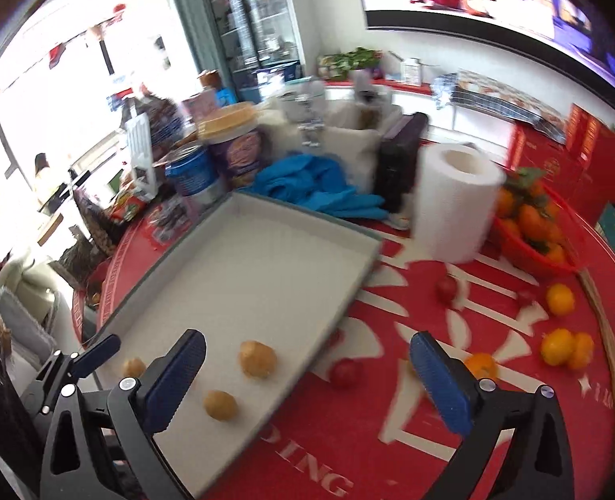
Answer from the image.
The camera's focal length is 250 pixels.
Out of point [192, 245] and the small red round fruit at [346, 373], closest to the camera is the small red round fruit at [346, 373].
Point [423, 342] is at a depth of 9.4cm.
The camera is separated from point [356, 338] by 19.4cm.
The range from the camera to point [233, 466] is 12.6cm.
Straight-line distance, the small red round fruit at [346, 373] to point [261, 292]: 11.7cm.
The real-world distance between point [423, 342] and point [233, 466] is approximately 16.6cm.
